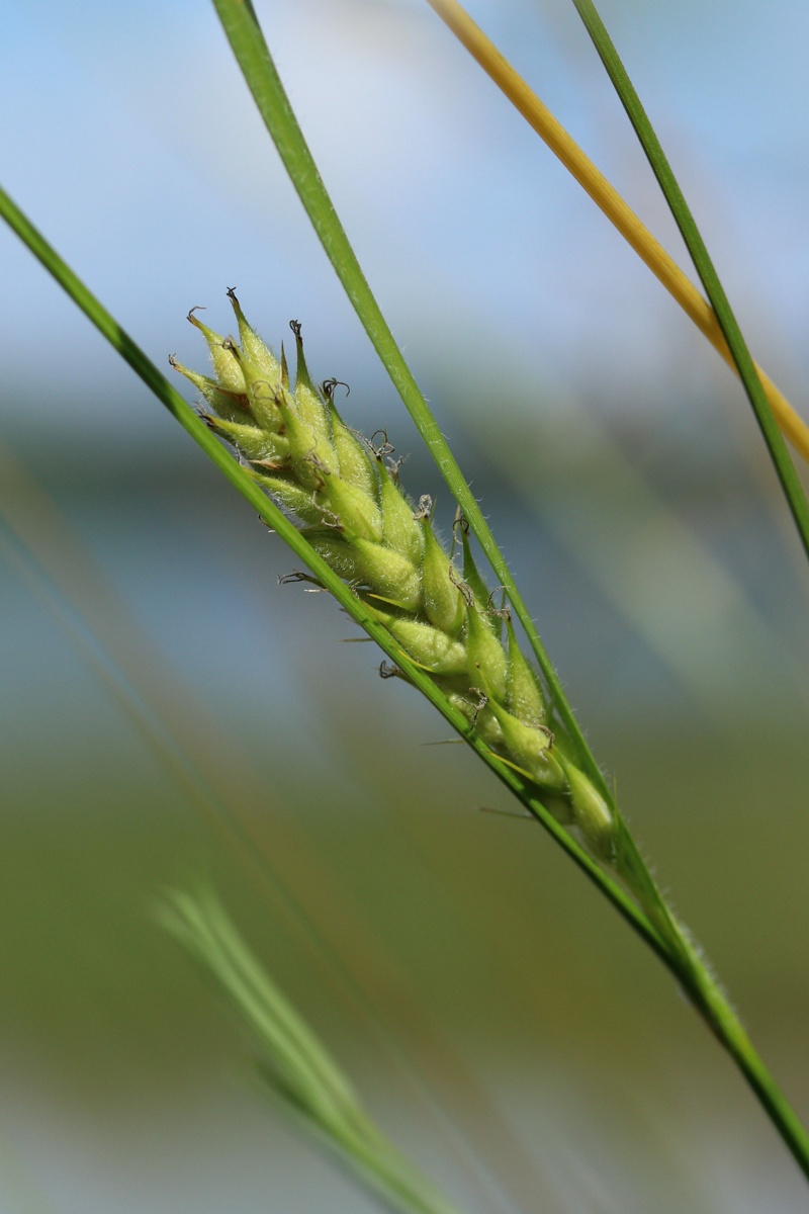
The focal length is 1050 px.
Query: Please estimate the real-world length of the carex hirta specimen, taking its longest visible dimension. No need to be exact.
Result: 1 inch
